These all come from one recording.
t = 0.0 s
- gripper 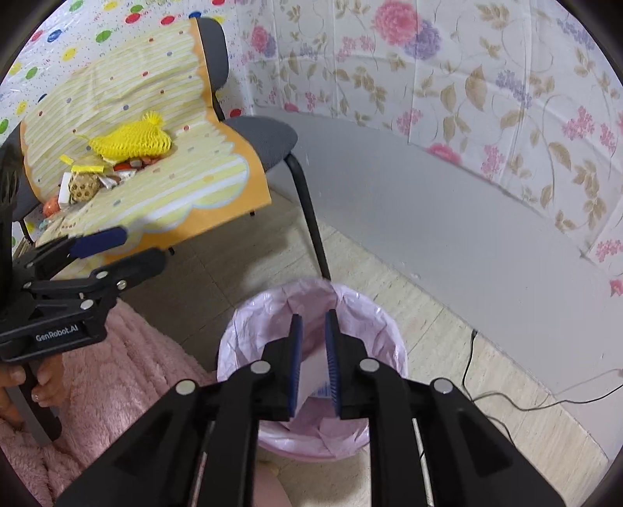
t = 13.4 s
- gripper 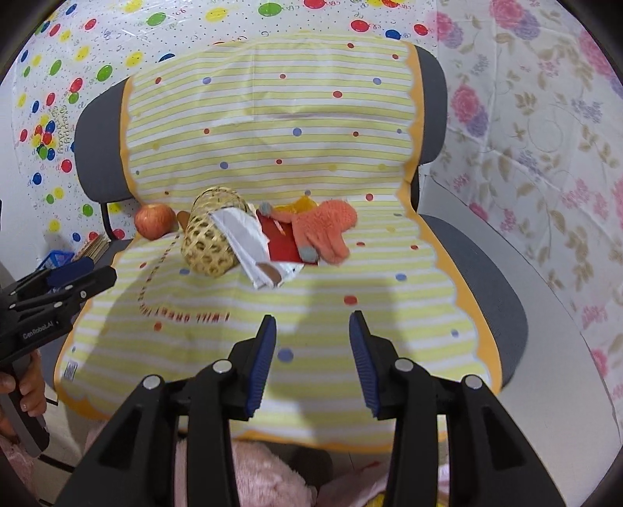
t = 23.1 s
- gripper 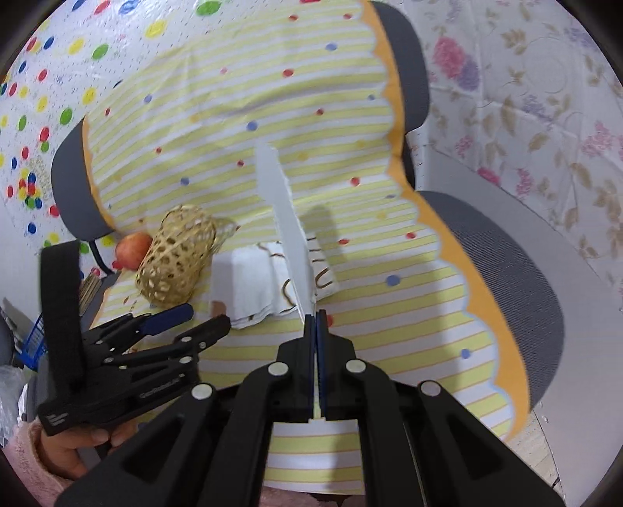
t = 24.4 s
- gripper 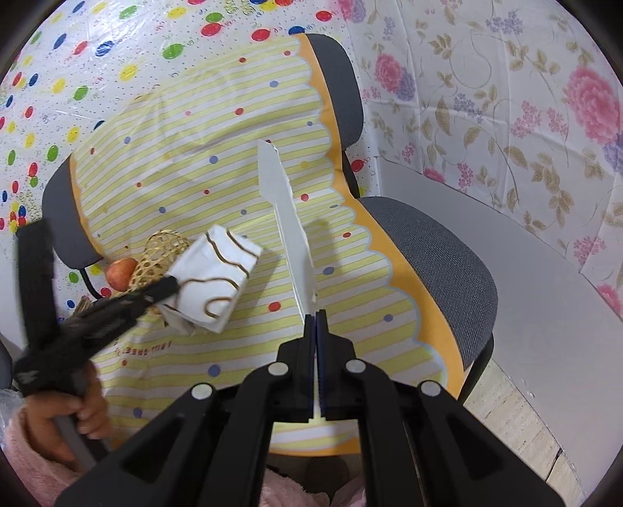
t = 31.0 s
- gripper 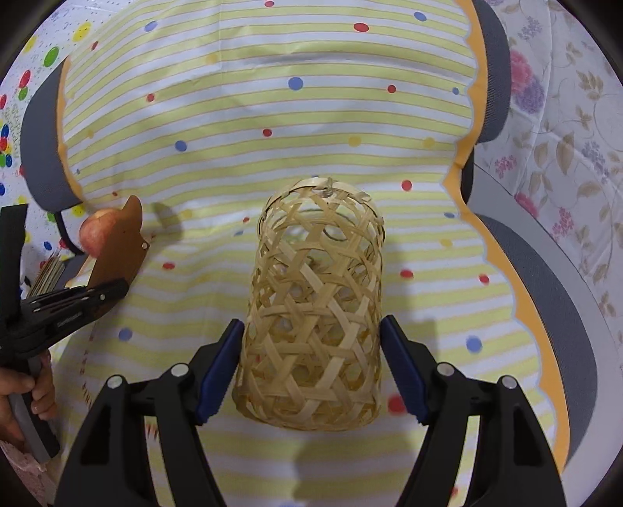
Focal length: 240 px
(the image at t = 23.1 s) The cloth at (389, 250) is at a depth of 10.3 inches.
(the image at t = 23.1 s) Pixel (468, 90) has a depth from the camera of 13.2 inches.
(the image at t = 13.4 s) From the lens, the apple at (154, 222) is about 14.9 inches away.
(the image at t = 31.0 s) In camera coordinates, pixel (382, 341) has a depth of 4.3 inches.
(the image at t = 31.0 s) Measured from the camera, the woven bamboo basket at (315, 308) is 4.1 inches away.
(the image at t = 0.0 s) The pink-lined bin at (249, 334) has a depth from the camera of 14.6 inches.
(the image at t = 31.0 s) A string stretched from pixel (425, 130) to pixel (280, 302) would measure 10.0 inches.
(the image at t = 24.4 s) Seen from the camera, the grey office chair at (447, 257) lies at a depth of 9.7 inches.
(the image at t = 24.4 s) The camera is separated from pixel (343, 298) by 9.9 inches.
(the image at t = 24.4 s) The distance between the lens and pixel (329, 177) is 17.7 inches.
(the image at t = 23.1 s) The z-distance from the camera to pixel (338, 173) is 14.6 inches.
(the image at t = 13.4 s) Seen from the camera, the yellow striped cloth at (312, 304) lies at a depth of 10.5 inches.
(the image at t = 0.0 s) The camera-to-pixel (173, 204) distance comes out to 10.5 inches.
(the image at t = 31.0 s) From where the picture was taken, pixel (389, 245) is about 9.2 inches away.
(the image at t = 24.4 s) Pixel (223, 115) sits 13.5 inches from the camera.
